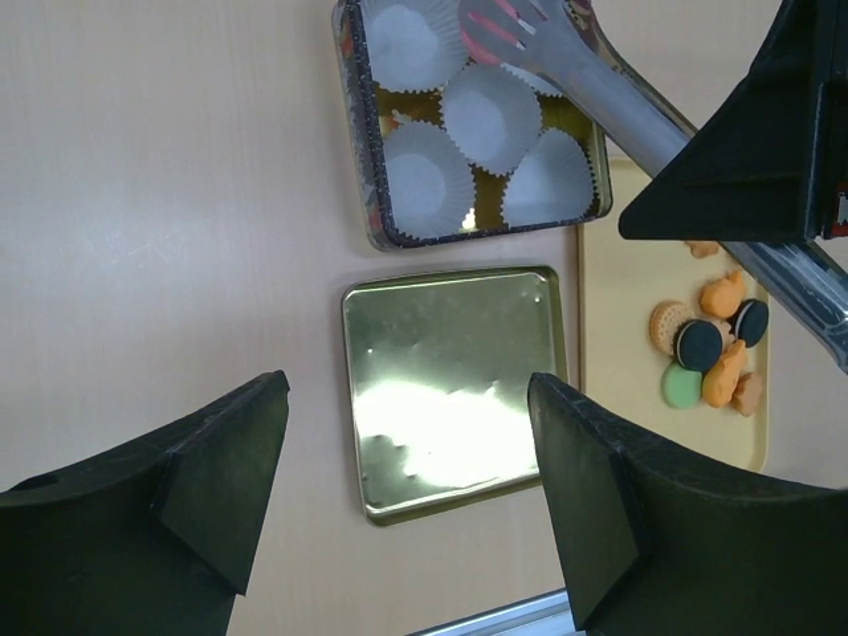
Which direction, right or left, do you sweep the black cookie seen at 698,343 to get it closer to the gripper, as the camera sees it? Left
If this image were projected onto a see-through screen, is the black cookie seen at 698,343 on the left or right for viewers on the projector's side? Right
